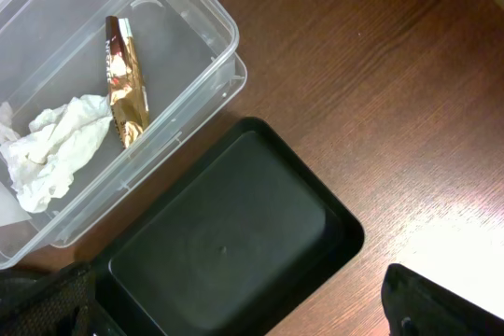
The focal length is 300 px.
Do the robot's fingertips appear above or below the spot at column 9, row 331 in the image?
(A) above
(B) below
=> A
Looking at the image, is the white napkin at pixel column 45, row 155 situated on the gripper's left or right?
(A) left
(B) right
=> A
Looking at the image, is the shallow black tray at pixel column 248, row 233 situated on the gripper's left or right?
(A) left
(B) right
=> B
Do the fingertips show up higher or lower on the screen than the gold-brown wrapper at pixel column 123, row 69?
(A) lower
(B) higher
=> A
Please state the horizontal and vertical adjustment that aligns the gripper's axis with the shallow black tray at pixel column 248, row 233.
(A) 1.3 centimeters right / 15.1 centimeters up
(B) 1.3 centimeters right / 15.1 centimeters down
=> B
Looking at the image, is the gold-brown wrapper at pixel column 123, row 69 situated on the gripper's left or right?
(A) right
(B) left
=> B
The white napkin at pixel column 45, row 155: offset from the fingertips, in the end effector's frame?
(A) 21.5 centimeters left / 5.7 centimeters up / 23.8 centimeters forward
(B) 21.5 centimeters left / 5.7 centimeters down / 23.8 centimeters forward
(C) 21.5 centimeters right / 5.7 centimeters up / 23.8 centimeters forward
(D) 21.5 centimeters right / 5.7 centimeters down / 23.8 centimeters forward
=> B
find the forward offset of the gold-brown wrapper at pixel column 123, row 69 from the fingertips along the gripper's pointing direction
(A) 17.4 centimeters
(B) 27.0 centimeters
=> B
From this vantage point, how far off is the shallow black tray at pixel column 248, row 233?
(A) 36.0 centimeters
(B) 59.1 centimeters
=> A
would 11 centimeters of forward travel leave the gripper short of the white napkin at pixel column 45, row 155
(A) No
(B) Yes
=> B
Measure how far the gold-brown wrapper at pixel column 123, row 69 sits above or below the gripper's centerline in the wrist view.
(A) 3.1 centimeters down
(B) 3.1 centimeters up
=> B
